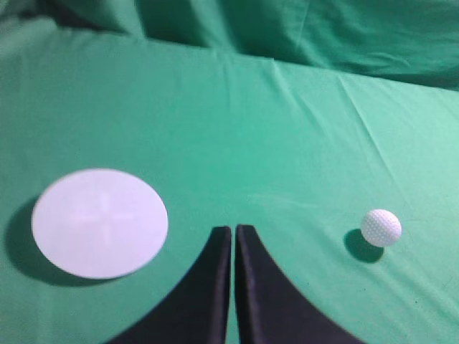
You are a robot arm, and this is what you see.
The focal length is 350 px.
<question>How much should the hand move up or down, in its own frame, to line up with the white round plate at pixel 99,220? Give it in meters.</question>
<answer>down: 0.099</answer>
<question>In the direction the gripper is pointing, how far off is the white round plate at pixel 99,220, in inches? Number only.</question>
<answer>7.4</answer>
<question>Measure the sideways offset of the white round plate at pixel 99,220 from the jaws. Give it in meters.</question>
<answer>left: 0.126</answer>
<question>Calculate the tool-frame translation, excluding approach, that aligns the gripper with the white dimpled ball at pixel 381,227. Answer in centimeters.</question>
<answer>right: 15.4; down: 12.5</answer>
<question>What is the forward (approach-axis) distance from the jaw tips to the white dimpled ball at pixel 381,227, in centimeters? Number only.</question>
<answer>21.8</answer>
